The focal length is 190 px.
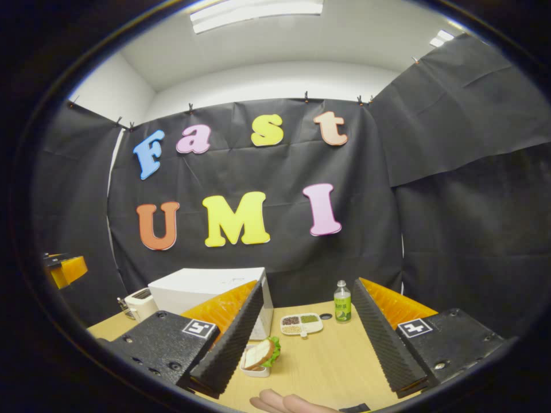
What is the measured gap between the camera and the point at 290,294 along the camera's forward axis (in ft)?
2.834

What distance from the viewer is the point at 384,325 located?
64 millimetres

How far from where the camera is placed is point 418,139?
656 millimetres

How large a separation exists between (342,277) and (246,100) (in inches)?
54.59

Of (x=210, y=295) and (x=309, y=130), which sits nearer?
(x=210, y=295)

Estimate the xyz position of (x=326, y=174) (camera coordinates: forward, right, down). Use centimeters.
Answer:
(95.4, 27.5, -20.2)

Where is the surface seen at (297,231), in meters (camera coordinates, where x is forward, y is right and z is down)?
(0.921, 0.108, 0.144)

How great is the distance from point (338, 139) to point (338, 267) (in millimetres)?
835

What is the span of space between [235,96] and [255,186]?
2.762 feet

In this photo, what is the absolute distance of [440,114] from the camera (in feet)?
1.576

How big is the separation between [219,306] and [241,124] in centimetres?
113.4

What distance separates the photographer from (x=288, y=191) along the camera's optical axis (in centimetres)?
96.0

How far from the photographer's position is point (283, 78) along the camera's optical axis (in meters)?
1.169

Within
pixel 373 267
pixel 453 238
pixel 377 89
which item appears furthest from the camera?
pixel 377 89

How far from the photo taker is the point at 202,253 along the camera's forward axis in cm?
92.2

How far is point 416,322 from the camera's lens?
2.04 inches

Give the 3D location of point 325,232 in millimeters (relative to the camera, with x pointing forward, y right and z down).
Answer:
(905, 252, 152)

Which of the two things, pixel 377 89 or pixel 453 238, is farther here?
pixel 377 89

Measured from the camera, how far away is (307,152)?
972 mm

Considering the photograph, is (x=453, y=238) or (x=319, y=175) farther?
(x=319, y=175)

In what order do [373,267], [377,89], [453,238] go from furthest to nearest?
1. [377,89]
2. [373,267]
3. [453,238]

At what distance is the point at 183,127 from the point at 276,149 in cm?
67.6

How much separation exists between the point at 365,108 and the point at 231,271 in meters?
1.411
